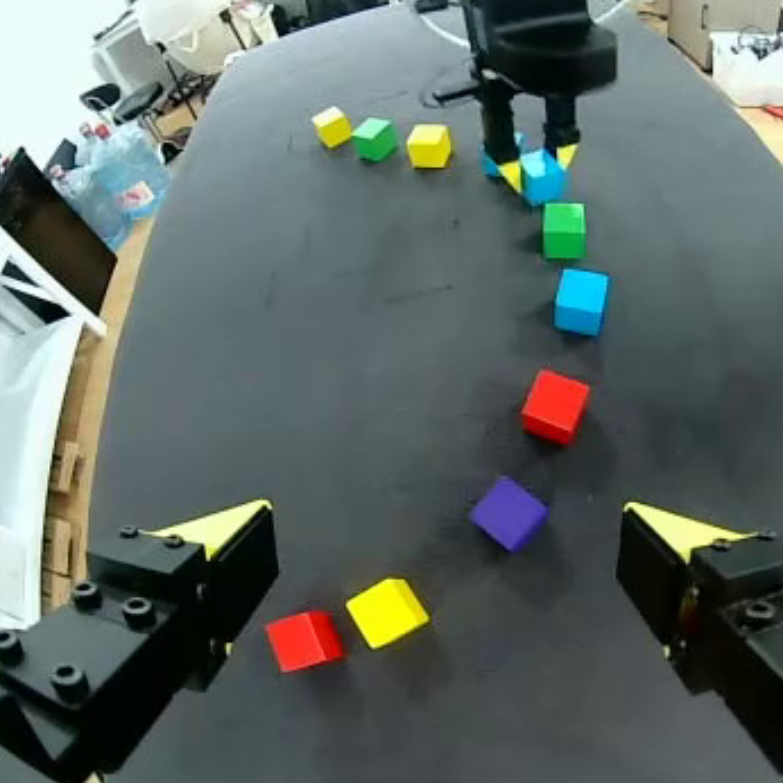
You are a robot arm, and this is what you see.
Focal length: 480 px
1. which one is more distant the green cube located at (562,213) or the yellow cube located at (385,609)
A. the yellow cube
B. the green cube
B
